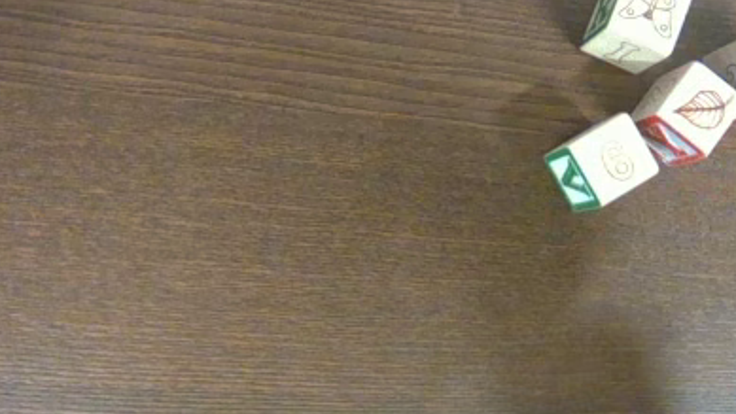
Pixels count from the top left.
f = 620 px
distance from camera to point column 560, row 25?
I'd estimate 29.5 cm.

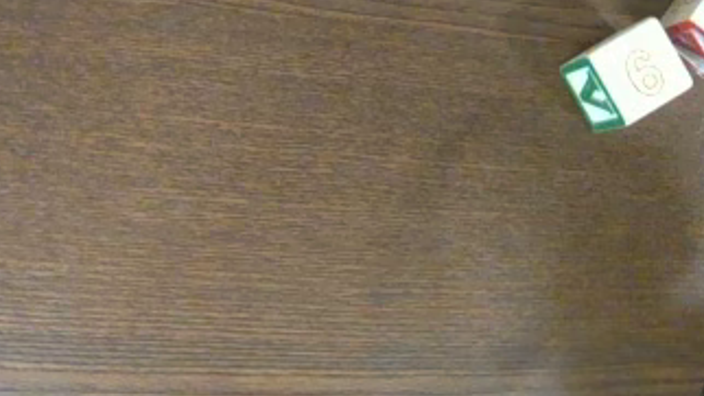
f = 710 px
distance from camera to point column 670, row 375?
I'd estimate 28.9 cm.

